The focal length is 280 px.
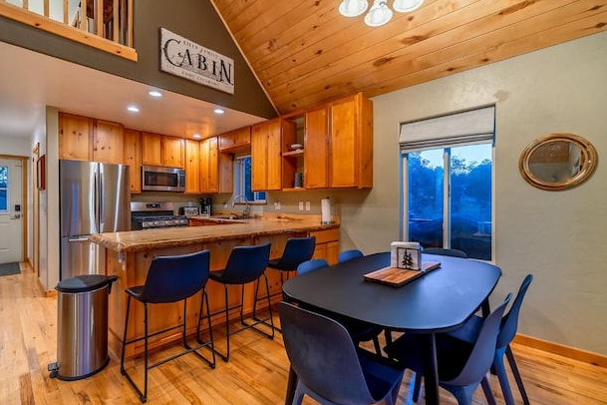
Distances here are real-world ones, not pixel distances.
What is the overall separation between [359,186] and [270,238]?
1175mm

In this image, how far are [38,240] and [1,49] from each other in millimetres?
3105

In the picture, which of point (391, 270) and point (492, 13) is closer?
point (391, 270)

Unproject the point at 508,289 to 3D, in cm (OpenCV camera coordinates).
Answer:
(186, 79, 259)

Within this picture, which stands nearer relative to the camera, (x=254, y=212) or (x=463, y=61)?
(x=463, y=61)

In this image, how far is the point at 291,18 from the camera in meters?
2.98

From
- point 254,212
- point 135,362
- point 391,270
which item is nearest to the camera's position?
point 391,270

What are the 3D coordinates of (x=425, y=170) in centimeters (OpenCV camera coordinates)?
(135, -36, 318)

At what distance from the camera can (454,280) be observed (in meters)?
1.58

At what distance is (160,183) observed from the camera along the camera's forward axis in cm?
490

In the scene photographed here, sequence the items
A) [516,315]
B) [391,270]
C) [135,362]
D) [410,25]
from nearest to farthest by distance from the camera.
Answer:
[516,315] < [391,270] < [135,362] < [410,25]

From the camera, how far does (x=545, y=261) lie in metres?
2.39

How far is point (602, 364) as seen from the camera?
7.10 feet

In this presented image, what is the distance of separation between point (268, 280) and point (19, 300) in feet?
10.0

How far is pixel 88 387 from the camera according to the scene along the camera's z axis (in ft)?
6.22

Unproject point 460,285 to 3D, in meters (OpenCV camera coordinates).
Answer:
(0.82, 0.43, 1.49)

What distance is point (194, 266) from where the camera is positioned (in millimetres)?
1973

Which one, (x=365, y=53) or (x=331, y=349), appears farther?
(x=365, y=53)

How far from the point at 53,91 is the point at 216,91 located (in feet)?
5.56

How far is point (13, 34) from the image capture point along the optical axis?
217cm

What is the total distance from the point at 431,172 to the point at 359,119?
990mm

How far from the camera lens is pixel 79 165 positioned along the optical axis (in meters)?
3.71

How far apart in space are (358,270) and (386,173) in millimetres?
1838
